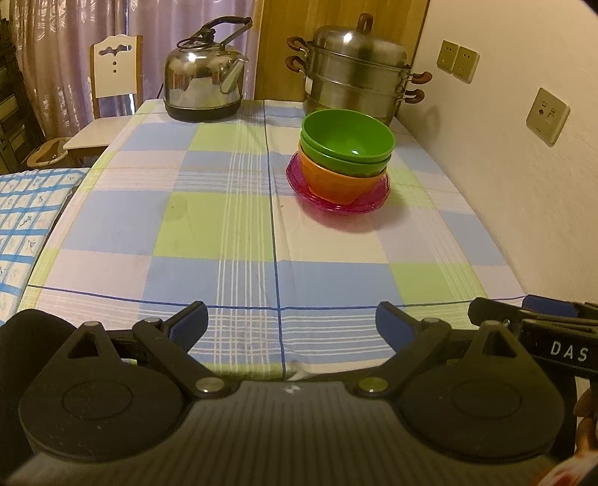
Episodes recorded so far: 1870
What's the range from the camera to pixel column 68, row 227? Give it in centimetres. Just the number.
36.2
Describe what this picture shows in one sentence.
A gripper is held over a table with a checked cloth, on which stand a metal kettle, a steamer pot and a stack of colourful bowls on a pink plate.
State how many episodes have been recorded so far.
So far, 1870 episodes have been recorded.
Which one is deeper in the image, the orange bowl located at column 338, row 183 or pixel column 73, row 175?
pixel column 73, row 175
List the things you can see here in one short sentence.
I can see a kettle, a steamer pot, green and orange bowls, a pink plate, a table, a chair, curtains, wall sockets and a black gripper.
What is the distance between the camera and pixel column 442, row 107? Give it in centimetres. Just the number.
64.7
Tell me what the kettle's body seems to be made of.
Shiny metal, likely stainless steel.
